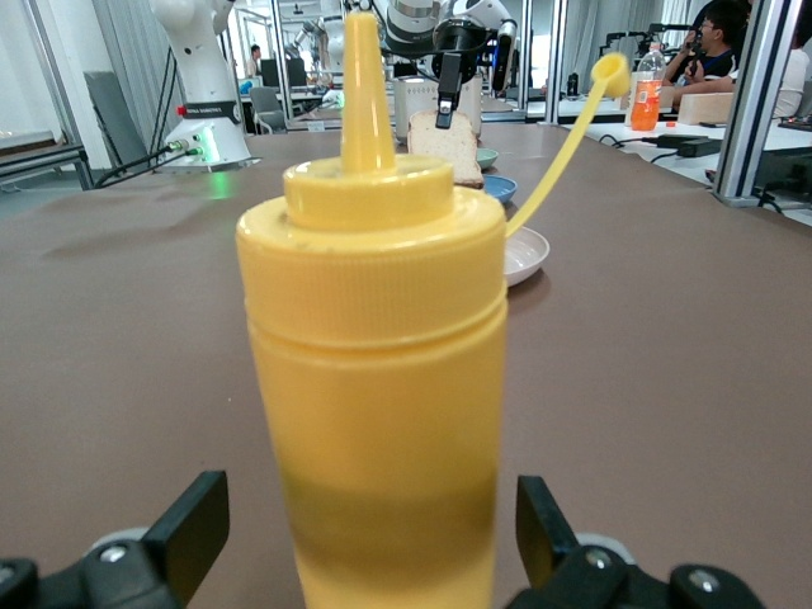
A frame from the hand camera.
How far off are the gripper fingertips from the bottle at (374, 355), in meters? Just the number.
0.082
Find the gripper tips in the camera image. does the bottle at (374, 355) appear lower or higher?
higher
